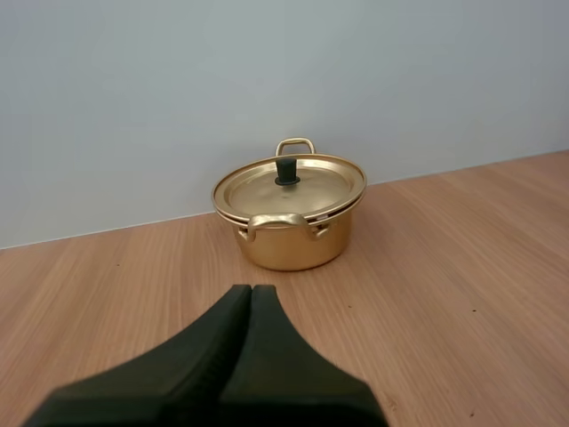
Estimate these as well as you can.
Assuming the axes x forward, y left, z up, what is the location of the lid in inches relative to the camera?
(14.5, -0.9, 1.1)
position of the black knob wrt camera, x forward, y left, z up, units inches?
(14.6, 0.1, 1.5)
